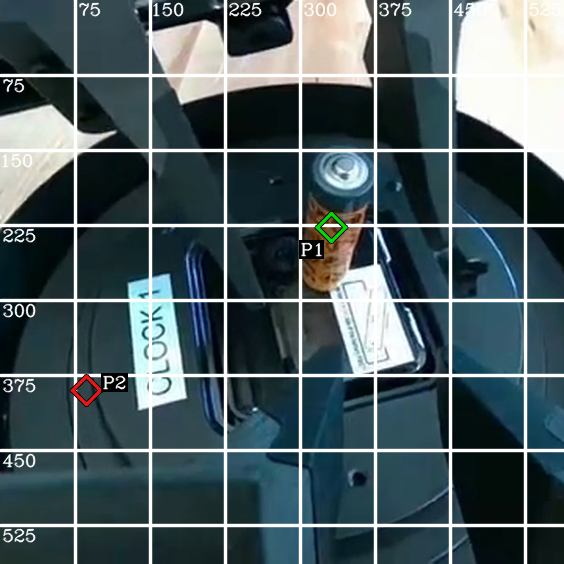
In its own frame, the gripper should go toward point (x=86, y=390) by three inches to the left and one inch down.
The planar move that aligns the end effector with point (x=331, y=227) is one inch to the left and one inch up.
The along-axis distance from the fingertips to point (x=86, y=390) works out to one inch.
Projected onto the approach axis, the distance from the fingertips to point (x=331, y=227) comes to one inch.
